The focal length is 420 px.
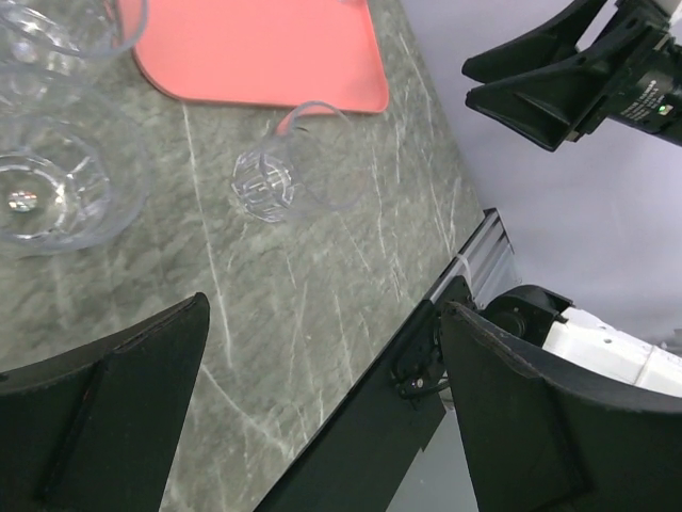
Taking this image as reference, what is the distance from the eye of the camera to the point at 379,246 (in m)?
0.482

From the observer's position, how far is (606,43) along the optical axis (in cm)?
27.6

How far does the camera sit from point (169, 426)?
0.388ft

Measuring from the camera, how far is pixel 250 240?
35.9cm

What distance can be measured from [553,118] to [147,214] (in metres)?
0.315

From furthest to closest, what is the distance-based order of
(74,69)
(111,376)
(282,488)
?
(282,488) → (74,69) → (111,376)

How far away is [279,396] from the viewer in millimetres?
358

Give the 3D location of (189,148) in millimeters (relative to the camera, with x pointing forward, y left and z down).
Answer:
(330, 119, -87)

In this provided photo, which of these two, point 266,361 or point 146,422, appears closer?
point 146,422

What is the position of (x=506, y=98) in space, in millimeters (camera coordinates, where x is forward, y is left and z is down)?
(316, -128, -122)

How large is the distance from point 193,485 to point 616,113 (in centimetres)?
42.1

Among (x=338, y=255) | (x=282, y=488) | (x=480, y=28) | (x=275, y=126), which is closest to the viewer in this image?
(x=282, y=488)

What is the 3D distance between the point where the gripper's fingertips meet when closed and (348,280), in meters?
0.289

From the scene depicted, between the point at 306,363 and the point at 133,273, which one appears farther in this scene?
the point at 306,363

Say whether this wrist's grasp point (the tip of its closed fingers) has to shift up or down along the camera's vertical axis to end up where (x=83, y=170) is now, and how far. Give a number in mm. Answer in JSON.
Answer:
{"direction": "up", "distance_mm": 76}

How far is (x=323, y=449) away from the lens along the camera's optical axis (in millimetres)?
379

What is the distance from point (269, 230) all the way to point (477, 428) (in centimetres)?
29.2

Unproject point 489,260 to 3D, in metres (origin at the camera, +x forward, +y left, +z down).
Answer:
(0.675, -0.243, 0.003)

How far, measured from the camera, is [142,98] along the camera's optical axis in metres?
0.309

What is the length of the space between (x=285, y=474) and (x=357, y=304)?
17.5 cm

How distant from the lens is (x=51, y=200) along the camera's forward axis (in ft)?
0.849

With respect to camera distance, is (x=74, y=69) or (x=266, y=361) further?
(x=266, y=361)

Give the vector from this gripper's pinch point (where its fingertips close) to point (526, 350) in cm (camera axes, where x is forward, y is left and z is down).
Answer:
(-5.2, -5.0, 0.4)

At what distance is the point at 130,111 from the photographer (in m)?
0.301

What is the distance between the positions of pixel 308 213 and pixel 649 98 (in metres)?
0.291

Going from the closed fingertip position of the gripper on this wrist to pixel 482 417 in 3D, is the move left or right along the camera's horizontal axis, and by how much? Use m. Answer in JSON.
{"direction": "right", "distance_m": 0.042}

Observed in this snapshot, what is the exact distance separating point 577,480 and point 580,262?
2.354 ft
